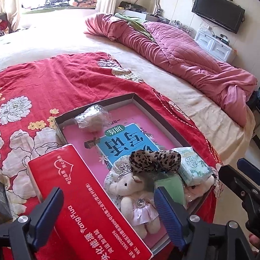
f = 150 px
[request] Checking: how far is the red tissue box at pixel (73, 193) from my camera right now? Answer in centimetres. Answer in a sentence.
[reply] In this image, the depth of the red tissue box at pixel (73, 193) is roughly 13.9 cm.
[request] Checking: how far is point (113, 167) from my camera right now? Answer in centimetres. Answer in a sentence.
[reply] In this image, the depth of point (113, 167) is roughly 24.4 cm.
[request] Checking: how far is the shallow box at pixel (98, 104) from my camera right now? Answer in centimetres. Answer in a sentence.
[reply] In this image, the depth of the shallow box at pixel (98, 104) is roughly 30.7 cm.
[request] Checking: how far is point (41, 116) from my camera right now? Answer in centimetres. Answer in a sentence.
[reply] In this image, the depth of point (41, 116) is roughly 29.9 cm.
